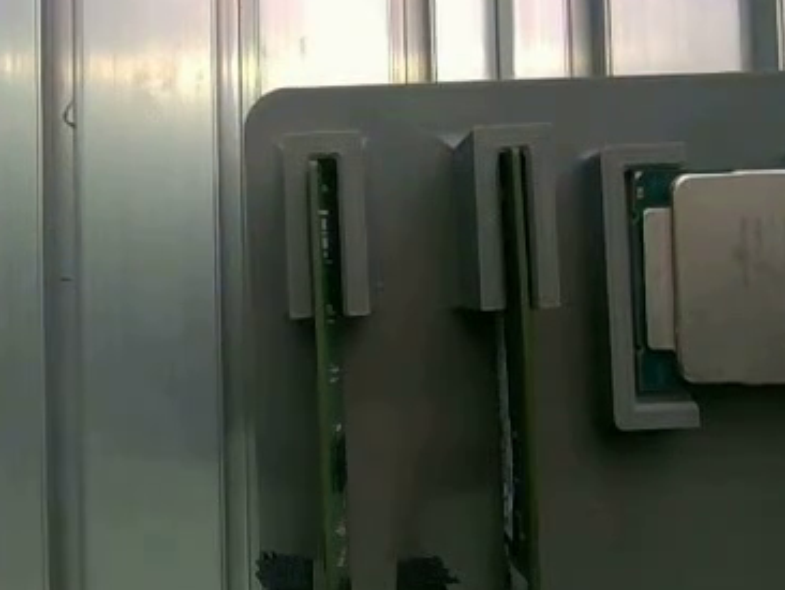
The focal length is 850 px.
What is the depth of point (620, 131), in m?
0.183
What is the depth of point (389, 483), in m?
0.179
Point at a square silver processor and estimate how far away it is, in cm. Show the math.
Pixel: (766, 239)
Opposite edges: (763, 173), (771, 383)
Apparent size = √((771 − 763)² + (383 − 173)²) = 210 px
Physical size ≈ 4.2 cm
Depth = focal length × physical size / apparent size = 850 × 4.2 / 210 = 17.0 cm
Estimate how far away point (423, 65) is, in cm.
19.5
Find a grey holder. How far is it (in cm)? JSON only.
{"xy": [479, 151], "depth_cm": 16.5}
